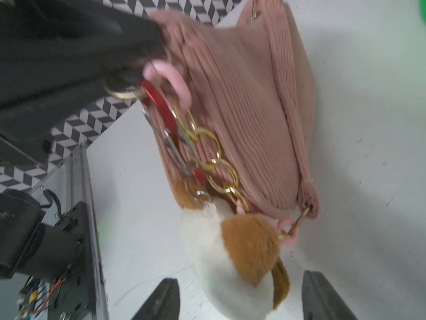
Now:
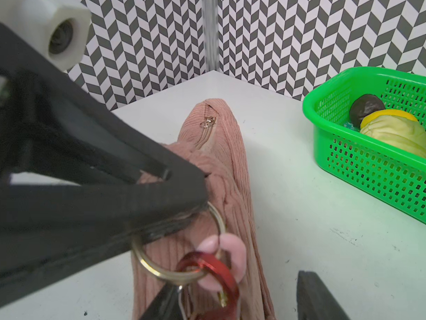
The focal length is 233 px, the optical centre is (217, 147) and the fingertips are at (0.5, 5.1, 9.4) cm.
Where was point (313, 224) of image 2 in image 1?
[403, 99]
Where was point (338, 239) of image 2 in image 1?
out of view
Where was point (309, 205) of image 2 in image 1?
[401, 79]
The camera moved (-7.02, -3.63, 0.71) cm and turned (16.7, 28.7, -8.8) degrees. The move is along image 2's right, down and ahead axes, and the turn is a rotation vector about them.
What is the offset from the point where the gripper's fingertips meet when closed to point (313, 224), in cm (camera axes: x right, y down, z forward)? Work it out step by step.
In image 1: (403, 99)
Lens distortion: small
Corrected for the turn = (403, 99) rotated by (-16.7, -28.7, 8.8) degrees = (257, 187)
Shift in x = 257 - 313 = -56 px
Pixels from centre = 257 - 217 = 40 px
Depth = (focal length × move right - pixels from centre × move ahead) / shift = (233 × (-7.02) - 40 × 0.71) / (-56) = (-1635.66 - 28.4) / (-56) = -1664.06 / (-56) = 29.7 cm
Right of the camera ≈ 12.2 cm
Down from the camera ≈ 9.0 cm
Offset = (right, down, depth) - fingertips = (12.2, 9.0, 29.7) - (0.5, 5.1, 9.4) = (11.7, 3.9, 20.3) cm
Between the fingers? no
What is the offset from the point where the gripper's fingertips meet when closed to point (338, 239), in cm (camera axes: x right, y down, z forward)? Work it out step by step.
In image 1: out of view, so can't triangulate
Depth by eye ≈ 28.1 cm
Right of the camera ≈ 14.5 cm
Down from the camera ≈ 10.3 cm
Offset = (right, down, depth) - fingertips = (14.5, 10.3, 28.1) - (0.5, 5.1, 9.4) = (14.0, 5.2, 18.7) cm
Between the fingers? no
